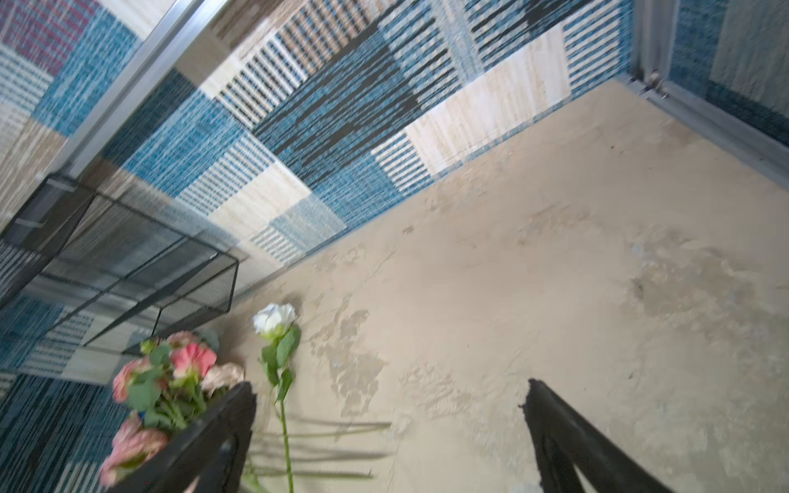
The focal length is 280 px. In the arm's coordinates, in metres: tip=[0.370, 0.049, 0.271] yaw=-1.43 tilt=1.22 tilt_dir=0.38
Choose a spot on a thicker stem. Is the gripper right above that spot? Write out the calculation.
Thicker stem: pixel (289, 469)
Going straight down, the gripper lands at: (532, 452)
Error right in the image ≈ -0.295 m
Error up in the image ≈ -0.006 m
Image right, in the arm's axes = (cos(yaw), sin(yaw)) = (cos(-1.43), sin(-1.43)) = (0.140, -0.990)
Image up, in the arm's axes = (-sin(yaw), cos(yaw)) = (0.990, 0.140)
Move = error right · image right + error up · image up = -0.295 · (0.140, -0.990) + (-0.006) · (0.990, 0.140) = (-0.047, 0.291) m
New position = tip + move = (0.370, 0.049) + (-0.047, 0.291) = (0.323, 0.340) m
Length of the move = √((-0.047)² + 0.291²) = 0.295 m
Lined up (within 0.02 m)? 0.295 ≥ 0.02, so no
